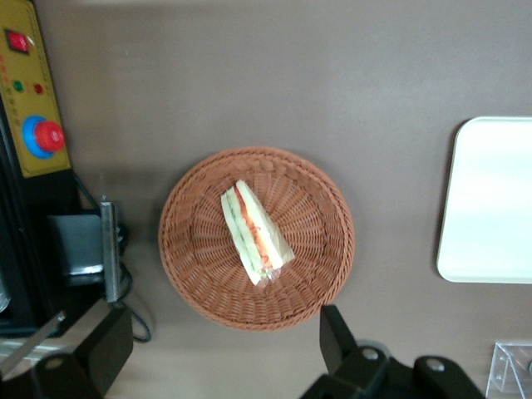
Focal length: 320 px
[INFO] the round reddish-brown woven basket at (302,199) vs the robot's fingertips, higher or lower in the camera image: higher
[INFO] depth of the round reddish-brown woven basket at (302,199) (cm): 50.1
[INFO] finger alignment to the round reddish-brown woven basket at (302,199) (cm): right: 6.7, up: 0.2
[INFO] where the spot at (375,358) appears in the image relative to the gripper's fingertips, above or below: below
